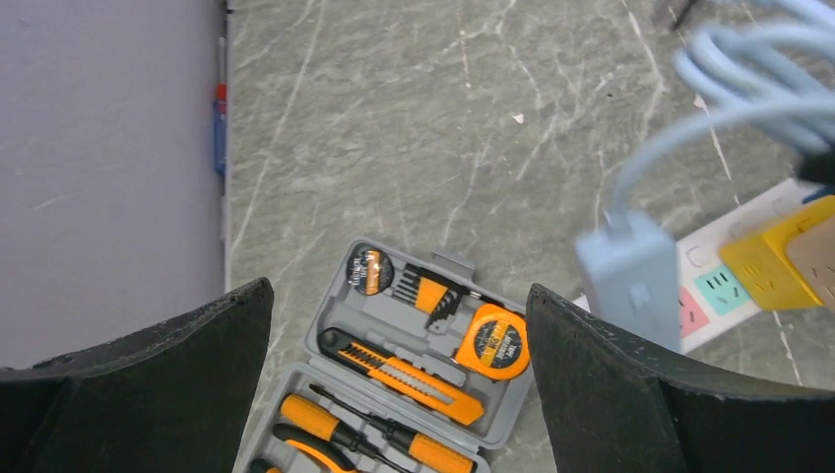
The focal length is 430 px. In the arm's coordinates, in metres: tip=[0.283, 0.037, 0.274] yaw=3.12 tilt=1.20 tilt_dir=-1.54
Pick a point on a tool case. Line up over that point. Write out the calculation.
Tool case: pixel (384, 320)
Spot straight below the gripper: (451, 341)
Gap right in the picture ≈ -0.061 m
Gap up in the picture ≈ 0.019 m
Picture right, in the arm's axes = (cos(yaw), sin(yaw)) = (cos(3.12), sin(3.12)) = (-1.000, 0.022)
Picture up, in the arm's axes = (-sin(yaw), cos(yaw)) = (-0.022, -1.000)
Move = gap right × picture right + gap up × picture up = -0.061 × (-1.000, 0.022) + 0.019 × (-0.022, -1.000) = (0.061, -0.020) m
Goal = tip + move = (0.283, 0.037) + (0.061, -0.020) = (0.344, 0.017) m
Distance to move = √(0.061² + (-0.020)²) = 0.064 m
Lined up to begin with (within 0.02 m)? 0.064 ≥ 0.02, so no
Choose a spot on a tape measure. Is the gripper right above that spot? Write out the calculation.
Tape measure: pixel (494, 354)
Spot straight below the gripper: (451, 341)
Gap right in the picture ≈ 0.038 m
Gap up in the picture ≈ -0.012 m
Picture right, in the arm's axes = (cos(yaw), sin(yaw)) = (cos(3.12), sin(3.12)) = (-1.000, 0.022)
Picture up, in the arm's axes = (-sin(yaw), cos(yaw)) = (-0.022, -1.000)
Move = gap right × picture right + gap up × picture up = 0.038 × (-1.000, 0.022) + (-0.012) × (-0.022, -1.000) = (-0.038, 0.013) m
Goal = tip + move = (0.283, 0.037) + (-0.038, 0.013) = (0.245, 0.050) m
Distance to move = √((-0.038)² + 0.013²) = 0.040 m
Lined up (within 0.02 m)? 0.040 ≥ 0.02, so no
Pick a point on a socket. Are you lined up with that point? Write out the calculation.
Socket: pixel (723, 291)
Spot straight below the gripper: (451, 341)
Gap right in the picture ≈ 0.225 m
Gap up in the picture ≈ 0.037 m
Picture right, in the arm's axes = (cos(yaw), sin(yaw)) = (cos(3.12), sin(3.12)) = (-1.000, 0.022)
Picture up, in the arm's axes = (-sin(yaw), cos(yaw)) = (-0.022, -1.000)
Move = gap right × picture right + gap up × picture up = 0.225 × (-1.000, 0.022) + 0.037 × (-0.022, -1.000) = (-0.226, -0.032) m
Goal = tip + move = (0.283, 0.037) + (-0.226, -0.032) = (0.057, 0.005) m
Distance to move = √((-0.226)² + (-0.032)²) = 0.228 m
Lined up (within 0.02 m)? 0.228 ≥ 0.02, so no
